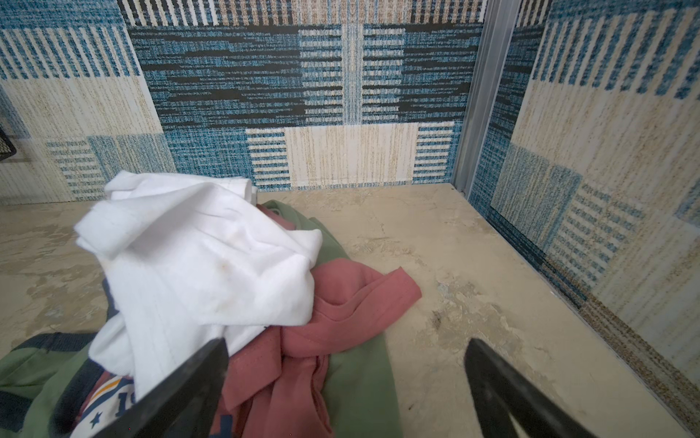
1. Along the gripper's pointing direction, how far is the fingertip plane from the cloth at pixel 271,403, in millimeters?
30 mm
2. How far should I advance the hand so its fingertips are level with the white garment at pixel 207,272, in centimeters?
6 cm
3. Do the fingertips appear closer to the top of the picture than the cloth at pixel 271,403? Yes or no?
yes
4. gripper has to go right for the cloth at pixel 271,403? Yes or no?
no
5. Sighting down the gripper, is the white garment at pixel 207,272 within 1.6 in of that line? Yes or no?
no
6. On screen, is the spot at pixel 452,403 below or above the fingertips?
below
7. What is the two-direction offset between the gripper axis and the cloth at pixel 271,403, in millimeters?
47 mm to the left and 86 mm down
